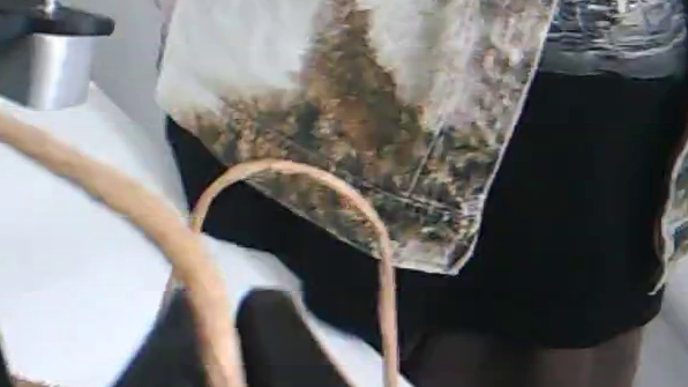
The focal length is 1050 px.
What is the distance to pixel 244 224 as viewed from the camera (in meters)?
0.681

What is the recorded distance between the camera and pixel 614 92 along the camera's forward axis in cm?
64.7

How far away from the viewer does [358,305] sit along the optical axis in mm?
675

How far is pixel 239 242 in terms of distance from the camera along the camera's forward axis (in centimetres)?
68.6

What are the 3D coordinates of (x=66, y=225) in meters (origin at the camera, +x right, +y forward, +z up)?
(-0.178, 0.668, -0.021)

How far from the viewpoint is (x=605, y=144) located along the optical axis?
66.6 centimetres

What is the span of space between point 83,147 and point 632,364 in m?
0.419

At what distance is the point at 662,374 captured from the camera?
1.028m

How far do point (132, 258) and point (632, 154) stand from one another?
12.39 inches

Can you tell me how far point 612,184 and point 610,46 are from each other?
9.4 centimetres

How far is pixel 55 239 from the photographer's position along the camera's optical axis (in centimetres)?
65.7

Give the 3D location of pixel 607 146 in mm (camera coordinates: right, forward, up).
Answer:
(159, 666, 30)

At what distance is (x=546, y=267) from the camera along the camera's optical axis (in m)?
0.715

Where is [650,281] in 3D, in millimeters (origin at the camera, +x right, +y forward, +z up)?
(202, 737, -57)

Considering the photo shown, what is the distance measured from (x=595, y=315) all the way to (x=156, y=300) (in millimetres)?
297

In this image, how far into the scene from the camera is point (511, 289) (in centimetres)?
72.8

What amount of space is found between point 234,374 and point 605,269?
0.641m
